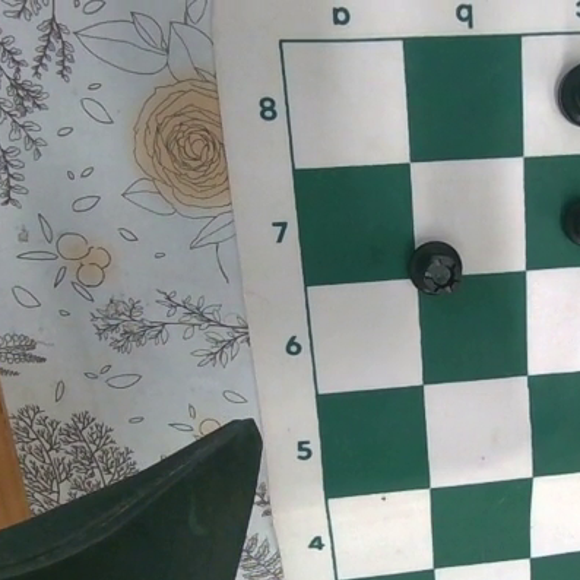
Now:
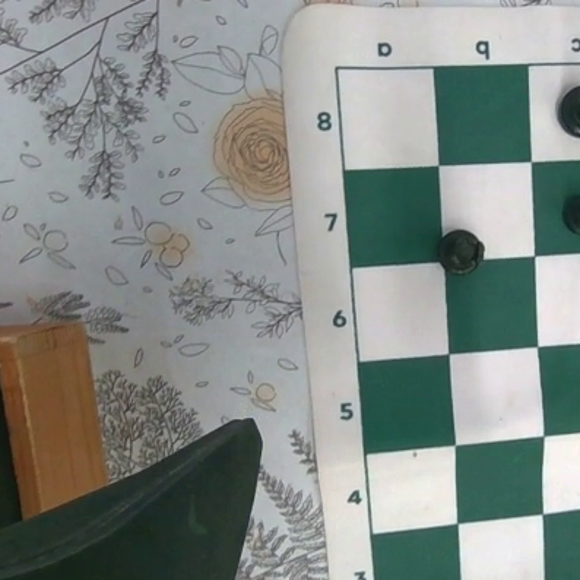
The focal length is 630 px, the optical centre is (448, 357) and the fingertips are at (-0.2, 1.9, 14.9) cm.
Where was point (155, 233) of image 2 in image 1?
[69, 246]
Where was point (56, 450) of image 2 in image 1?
out of view
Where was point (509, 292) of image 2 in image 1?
[494, 313]
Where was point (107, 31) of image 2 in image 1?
out of view
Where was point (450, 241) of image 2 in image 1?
[424, 253]
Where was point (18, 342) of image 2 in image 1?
out of view
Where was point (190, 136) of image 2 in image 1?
[104, 127]
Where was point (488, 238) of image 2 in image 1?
[470, 250]
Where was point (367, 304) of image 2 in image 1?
[325, 328]
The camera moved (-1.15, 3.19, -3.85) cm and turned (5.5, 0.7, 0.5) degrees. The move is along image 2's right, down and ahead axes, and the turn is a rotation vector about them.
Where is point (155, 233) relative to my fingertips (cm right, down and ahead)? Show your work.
Same point in image 1: (69, 246)
Lens distortion: small
With the camera's turn undone = (69, 246) rotated by (-5.5, -0.7, -0.5) degrees = (62, 310)
Shift in x = 62 - 155 = -93 px
Pixels from centre = 62 - 448 = -386 px
Depth = (focal length * move right - pixels from centre * move ahead) / shift = (630 * (-1.15) - (-386) * (-3.85)) / (-93) = (-724.5 - 1486.1) / (-93) = -2210.6 / (-93) = 23.8 cm
Right of the camera = (x - centre x) * depth / focal length = (155 - 448) * 23.8 / 630 = -11.1 cm
Down from the camera = (y - centre y) * depth / focal length = (233 - 357) * 23.8 / 630 = -4.7 cm
From the fingertips = (right, down, depth) - fingertips = (-11.1, -4.7, 23.8) - (-0.2, 1.9, 14.9) = (-10.9, -6.6, 8.9) cm
Between the fingers? no
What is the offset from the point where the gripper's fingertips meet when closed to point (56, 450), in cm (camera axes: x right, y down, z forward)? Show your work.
Same point in image 1: out of view, so can't triangulate
Depth ≈ 20.7 cm
Right of the camera = (x - centre x) * depth / focal length = (56 - 448) * 20.7 / 630 = -12.9 cm
Down from the camera = (y - centre y) * depth / focal length = (450 - 357) * 20.7 / 630 = 3.1 cm
From the fingertips = (right, down, depth) - fingertips = (-12.9, 3.1, 20.7) - (-0.2, 1.9, 14.9) = (-12.7, 1.2, 5.8) cm
Between the fingers? no
